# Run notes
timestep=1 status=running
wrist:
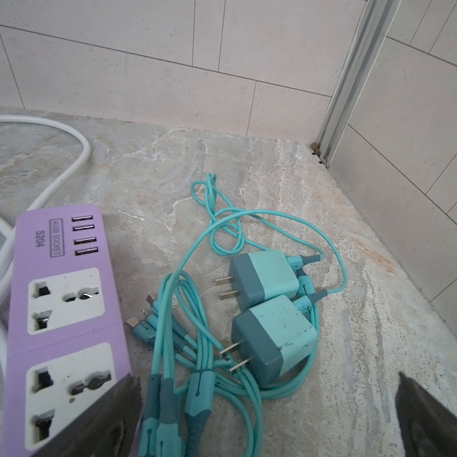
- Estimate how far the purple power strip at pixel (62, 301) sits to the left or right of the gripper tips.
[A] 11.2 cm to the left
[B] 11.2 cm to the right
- [A]
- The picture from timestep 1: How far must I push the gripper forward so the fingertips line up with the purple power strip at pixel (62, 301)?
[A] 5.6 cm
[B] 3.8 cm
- [A]
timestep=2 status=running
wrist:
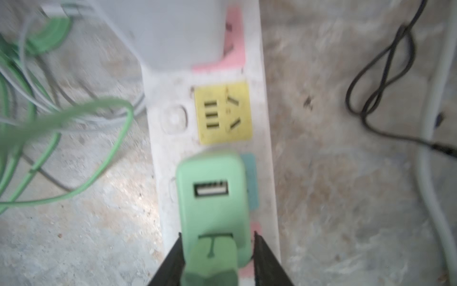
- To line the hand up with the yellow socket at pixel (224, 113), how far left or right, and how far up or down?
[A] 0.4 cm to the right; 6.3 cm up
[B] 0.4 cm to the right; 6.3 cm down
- [A]
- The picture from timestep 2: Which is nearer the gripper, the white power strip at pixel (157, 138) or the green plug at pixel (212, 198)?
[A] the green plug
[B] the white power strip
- [A]
